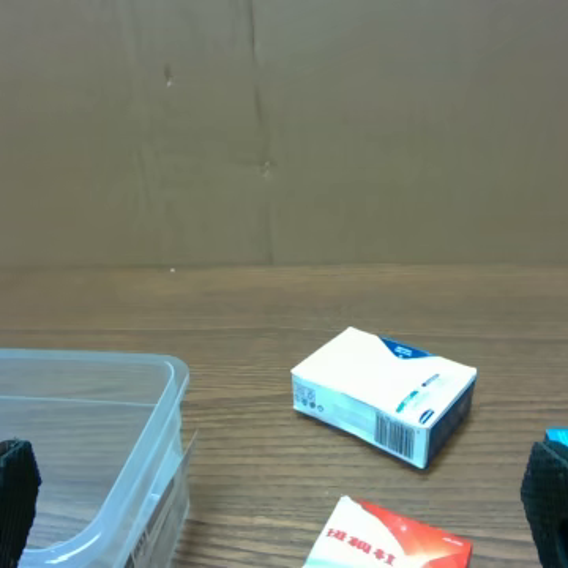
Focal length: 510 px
(1) Quick check: the white box @ x=388, y=392 wider than 7 in?
Solution: No.
(2) what depth is the white box @ x=388, y=392 at
Answer in a sentence.
Solution: Along the camera's viewing axis, the white box @ x=388, y=392 is 13.5 in out.
